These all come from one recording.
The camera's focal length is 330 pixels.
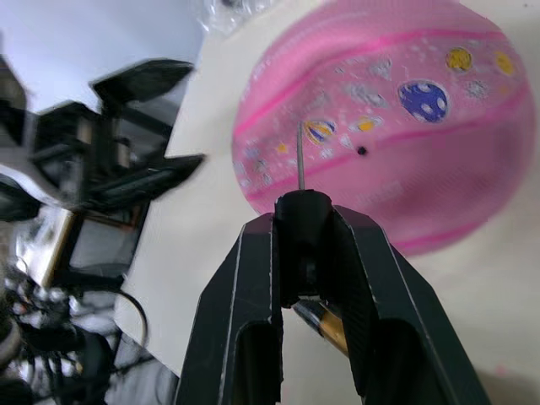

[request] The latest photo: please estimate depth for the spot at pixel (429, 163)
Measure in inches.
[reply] 6.5
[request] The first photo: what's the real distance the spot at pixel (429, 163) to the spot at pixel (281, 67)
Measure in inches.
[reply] 4.0
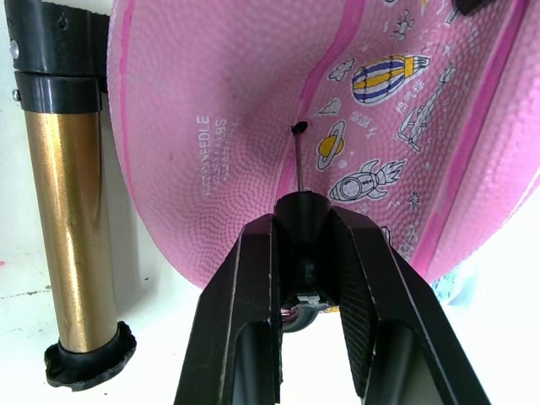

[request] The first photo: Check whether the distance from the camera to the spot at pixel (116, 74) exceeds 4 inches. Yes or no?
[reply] Yes.
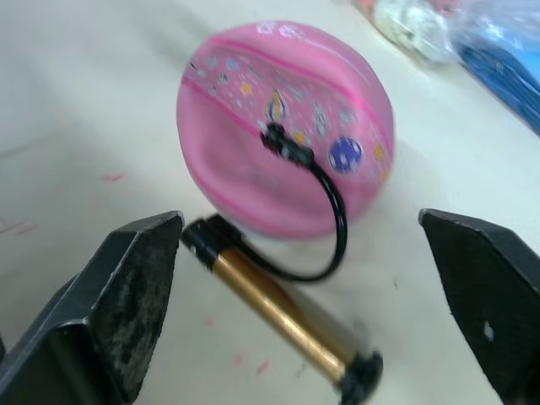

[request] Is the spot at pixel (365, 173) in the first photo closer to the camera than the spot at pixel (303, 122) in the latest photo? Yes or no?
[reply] Yes.
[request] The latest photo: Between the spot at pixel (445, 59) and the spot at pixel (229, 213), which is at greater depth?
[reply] spot at pixel (445, 59)
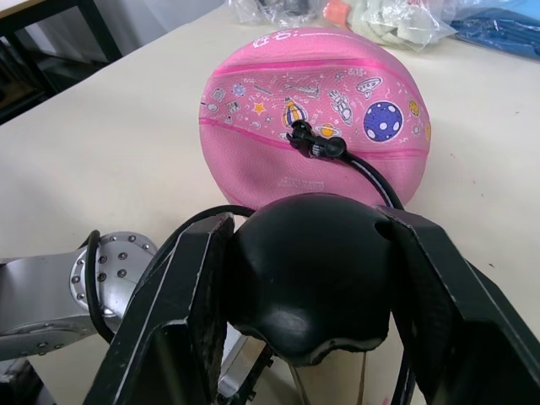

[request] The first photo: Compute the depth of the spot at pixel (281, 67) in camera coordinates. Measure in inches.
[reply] 7.9
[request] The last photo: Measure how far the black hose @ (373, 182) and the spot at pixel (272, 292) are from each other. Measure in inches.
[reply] 5.8
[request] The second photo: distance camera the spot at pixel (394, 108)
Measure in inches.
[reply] 4.3
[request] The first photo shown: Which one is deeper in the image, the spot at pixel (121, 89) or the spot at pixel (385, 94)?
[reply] spot at pixel (121, 89)
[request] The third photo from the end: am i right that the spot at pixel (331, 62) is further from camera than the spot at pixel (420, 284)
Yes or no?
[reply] Yes.
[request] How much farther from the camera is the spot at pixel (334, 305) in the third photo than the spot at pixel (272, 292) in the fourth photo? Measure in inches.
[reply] 8.3
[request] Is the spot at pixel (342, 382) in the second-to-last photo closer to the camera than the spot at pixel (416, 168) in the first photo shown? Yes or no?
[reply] No.
